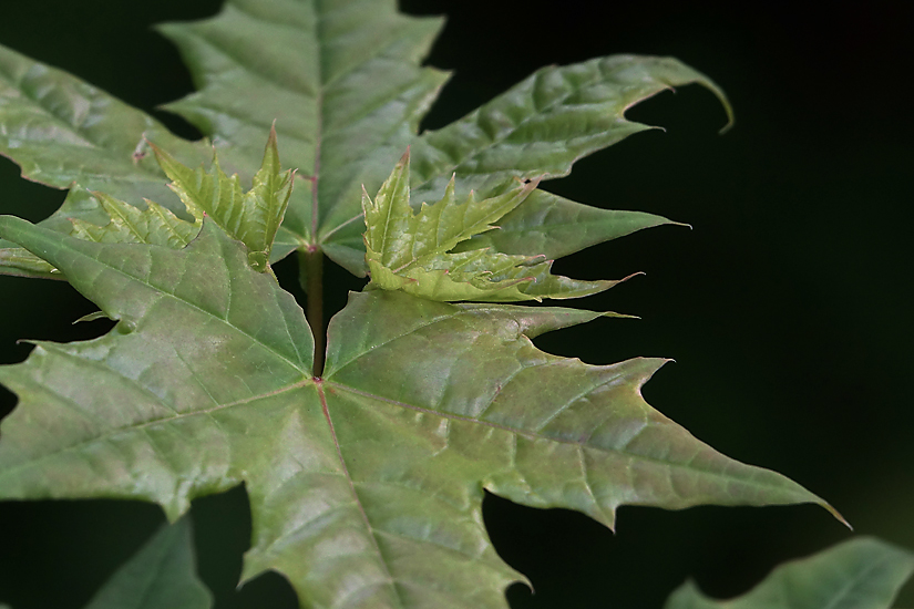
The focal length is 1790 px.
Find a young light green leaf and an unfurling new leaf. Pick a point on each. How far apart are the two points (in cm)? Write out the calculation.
Young light green leaf: at (342, 441), depth ~ 18.5 cm
Unfurling new leaf: at (441, 231), depth ~ 20.0 cm
Gap across the image ~ 2.5 cm
Depth gap = 20.0 - 18.5 = 1.5 cm
Total distance = sqrt(gap across the image**2 + depth gap**2) = sqrt(2.5**2 + 1.5**2) = 2.9 cm
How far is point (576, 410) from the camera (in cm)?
18.4
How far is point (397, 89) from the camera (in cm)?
23.6
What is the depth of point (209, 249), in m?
0.19
